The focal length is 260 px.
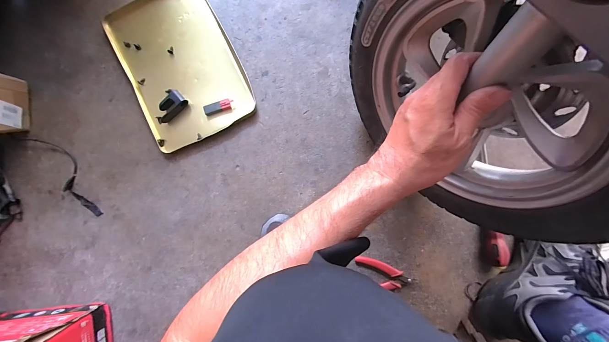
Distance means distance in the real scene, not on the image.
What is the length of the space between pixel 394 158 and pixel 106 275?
1.930ft

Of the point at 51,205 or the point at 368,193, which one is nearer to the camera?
the point at 368,193

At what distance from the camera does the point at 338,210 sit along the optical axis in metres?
0.234

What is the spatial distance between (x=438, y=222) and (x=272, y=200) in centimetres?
32.9

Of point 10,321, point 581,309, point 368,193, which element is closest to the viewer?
point 368,193

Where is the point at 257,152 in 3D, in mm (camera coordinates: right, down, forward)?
(-94, -37, 518)

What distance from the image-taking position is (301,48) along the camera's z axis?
52.2 cm

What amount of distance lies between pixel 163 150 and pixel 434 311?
0.620m

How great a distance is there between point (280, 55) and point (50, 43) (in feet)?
1.550

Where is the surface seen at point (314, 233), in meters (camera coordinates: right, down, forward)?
(0.009, 0.056, 0.232)

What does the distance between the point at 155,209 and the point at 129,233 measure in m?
0.072

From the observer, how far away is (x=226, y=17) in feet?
1.700

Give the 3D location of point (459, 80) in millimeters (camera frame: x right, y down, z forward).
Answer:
(131, -77, 220)

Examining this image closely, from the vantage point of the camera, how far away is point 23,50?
1.730ft

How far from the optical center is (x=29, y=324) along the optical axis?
1.434 ft

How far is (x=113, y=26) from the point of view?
523 millimetres

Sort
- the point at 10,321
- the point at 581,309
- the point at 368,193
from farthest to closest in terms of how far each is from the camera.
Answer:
the point at 10,321, the point at 581,309, the point at 368,193

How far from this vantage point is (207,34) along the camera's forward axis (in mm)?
518

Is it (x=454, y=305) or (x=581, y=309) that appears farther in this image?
(x=454, y=305)

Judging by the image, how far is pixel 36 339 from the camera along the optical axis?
38.5 centimetres

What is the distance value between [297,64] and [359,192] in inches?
14.79

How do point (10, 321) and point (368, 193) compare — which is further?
point (10, 321)

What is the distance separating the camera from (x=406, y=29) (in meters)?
0.316
